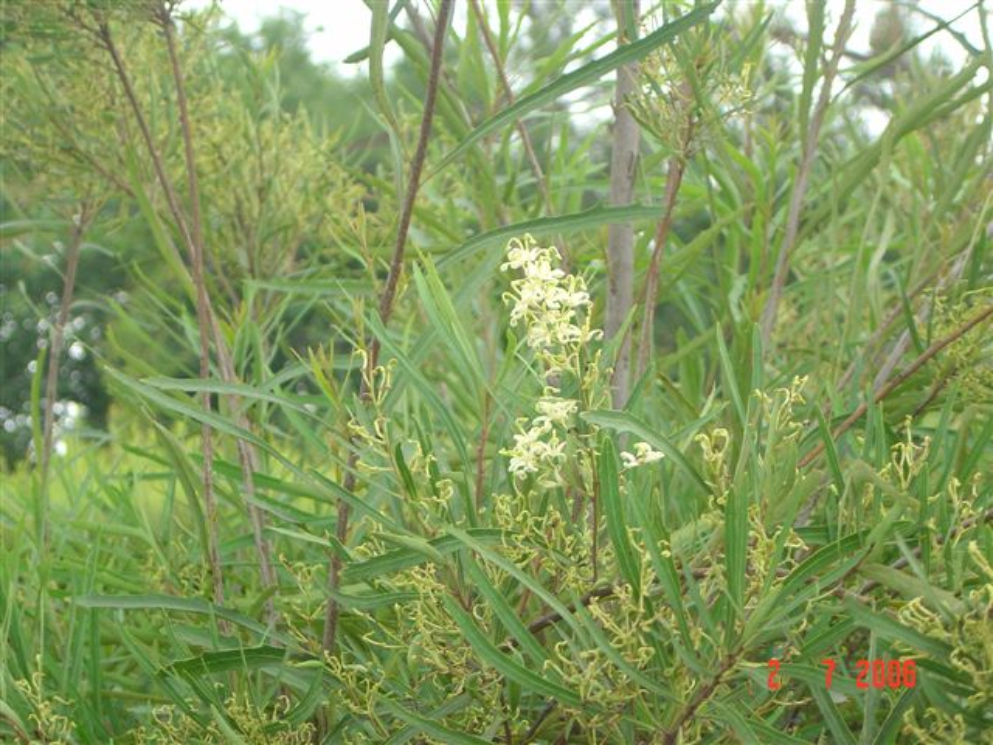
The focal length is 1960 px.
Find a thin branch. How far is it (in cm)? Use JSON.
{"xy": [204, 311], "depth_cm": 137.6}
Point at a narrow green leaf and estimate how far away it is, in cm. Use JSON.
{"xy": [506, 660], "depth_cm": 103.0}
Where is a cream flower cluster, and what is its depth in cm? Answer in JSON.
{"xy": [551, 345], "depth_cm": 107.0}
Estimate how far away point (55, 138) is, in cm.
169.1
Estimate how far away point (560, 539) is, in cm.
111.0
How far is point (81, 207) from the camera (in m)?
1.800
